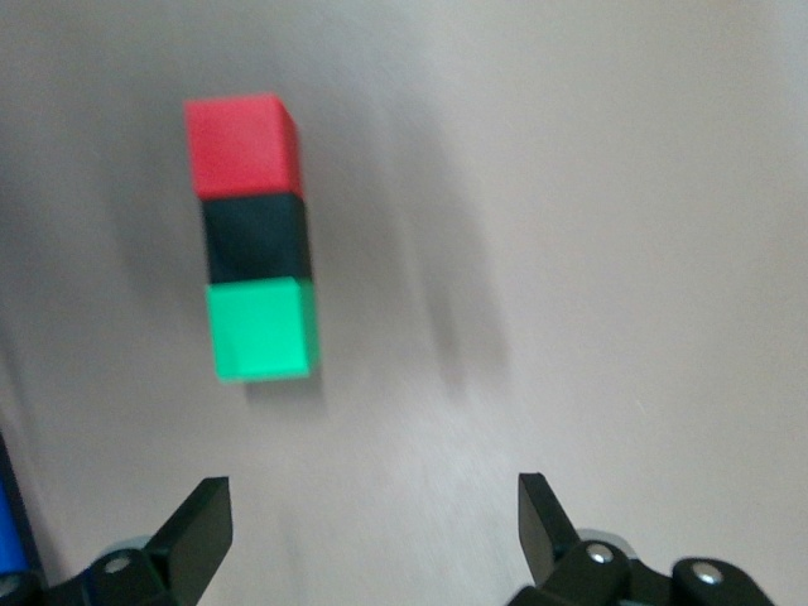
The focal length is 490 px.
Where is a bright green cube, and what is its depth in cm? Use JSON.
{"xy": [261, 318], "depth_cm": 18.1}
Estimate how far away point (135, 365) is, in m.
0.221
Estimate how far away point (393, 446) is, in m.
0.226
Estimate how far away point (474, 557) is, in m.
0.230
